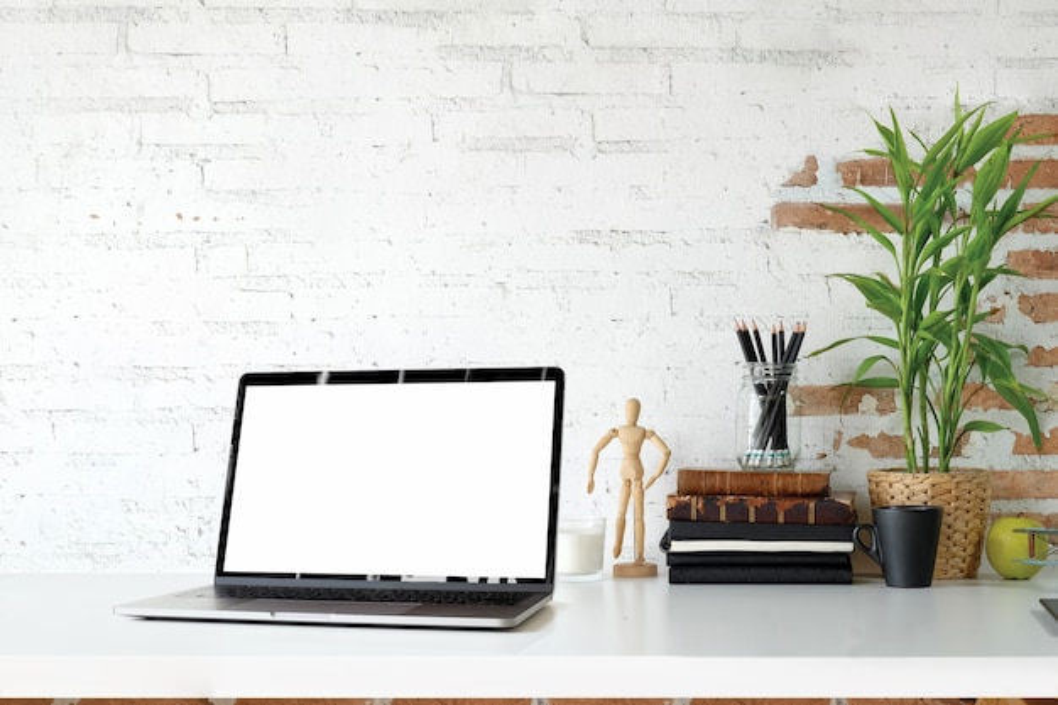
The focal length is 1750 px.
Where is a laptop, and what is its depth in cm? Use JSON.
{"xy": [386, 499], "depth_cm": 170.3}
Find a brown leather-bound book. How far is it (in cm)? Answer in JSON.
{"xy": [763, 509], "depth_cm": 173.7}
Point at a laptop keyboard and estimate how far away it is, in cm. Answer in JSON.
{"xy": [372, 595], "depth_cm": 165.2}
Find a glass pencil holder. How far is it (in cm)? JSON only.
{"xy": [768, 418], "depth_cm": 181.0}
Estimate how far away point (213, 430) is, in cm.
191.8
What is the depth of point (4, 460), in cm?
192.3
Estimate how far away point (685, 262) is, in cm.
190.2
